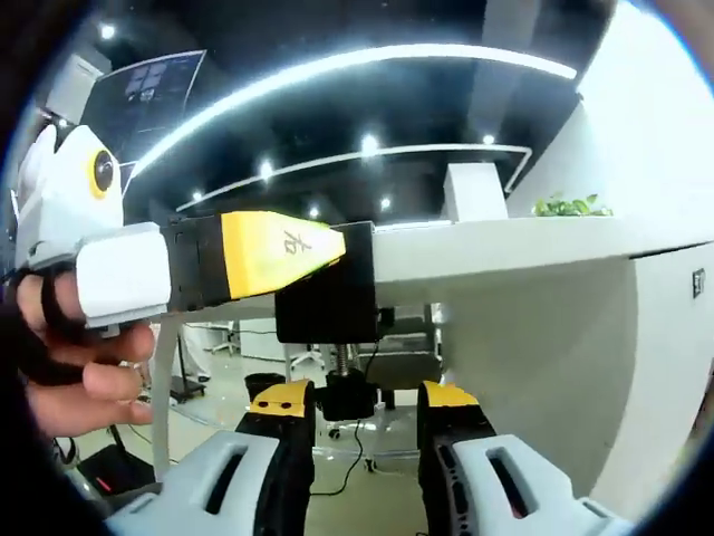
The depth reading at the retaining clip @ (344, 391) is 0.11 m.
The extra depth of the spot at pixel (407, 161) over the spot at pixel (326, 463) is 2.49 m.
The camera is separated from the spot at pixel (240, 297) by 0.06 m.
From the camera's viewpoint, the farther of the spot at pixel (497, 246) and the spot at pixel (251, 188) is the spot at pixel (251, 188).
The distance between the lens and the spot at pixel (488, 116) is 2.34 m.
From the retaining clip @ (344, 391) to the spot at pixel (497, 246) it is 0.10 m.
